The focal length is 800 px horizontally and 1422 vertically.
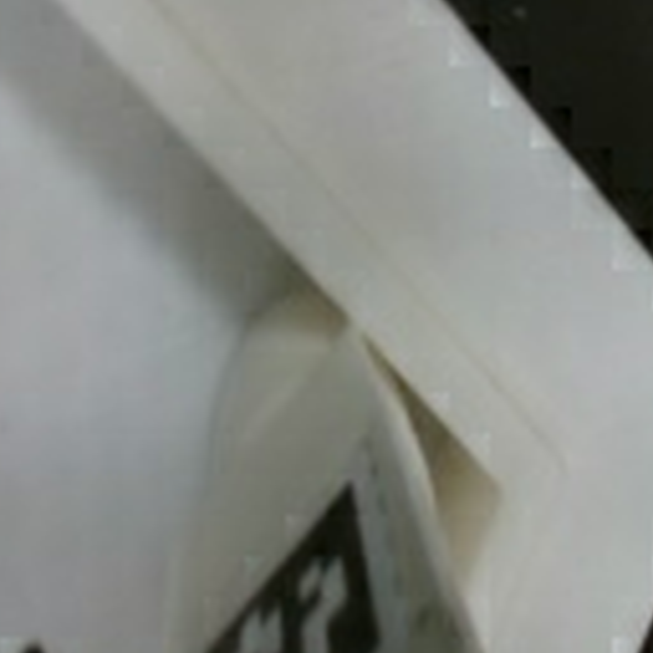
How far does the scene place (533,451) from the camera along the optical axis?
4.67 inches

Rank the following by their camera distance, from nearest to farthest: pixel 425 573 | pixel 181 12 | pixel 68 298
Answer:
pixel 425 573 → pixel 181 12 → pixel 68 298

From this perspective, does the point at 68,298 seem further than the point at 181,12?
Yes

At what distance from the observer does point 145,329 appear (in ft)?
0.44

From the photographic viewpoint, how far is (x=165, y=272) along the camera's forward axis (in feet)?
0.44

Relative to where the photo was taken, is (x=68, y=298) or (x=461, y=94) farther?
(x=68, y=298)

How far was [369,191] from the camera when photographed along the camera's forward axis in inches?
4.32

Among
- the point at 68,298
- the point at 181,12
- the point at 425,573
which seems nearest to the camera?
the point at 425,573

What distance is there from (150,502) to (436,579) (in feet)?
0.26

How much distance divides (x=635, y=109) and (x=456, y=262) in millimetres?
48

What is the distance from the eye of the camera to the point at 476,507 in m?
0.12

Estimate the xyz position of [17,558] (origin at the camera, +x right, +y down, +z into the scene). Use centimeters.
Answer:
(-5.3, 2.2, 13.9)

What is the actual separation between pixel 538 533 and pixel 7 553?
0.288 ft

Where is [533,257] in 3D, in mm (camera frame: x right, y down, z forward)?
(29, -6, 114)

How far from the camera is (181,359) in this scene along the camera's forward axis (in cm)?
13.7

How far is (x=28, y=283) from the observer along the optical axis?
132 mm

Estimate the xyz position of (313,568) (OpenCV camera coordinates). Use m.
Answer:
(-0.001, 0.013, 0.078)

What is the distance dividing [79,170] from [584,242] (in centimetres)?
7.8

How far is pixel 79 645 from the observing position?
0.14 m

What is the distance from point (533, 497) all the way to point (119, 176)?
7.1 cm

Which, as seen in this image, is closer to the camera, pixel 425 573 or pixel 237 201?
pixel 425 573

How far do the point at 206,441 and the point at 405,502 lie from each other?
0.212 feet

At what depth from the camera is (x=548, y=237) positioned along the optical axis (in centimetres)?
11.4
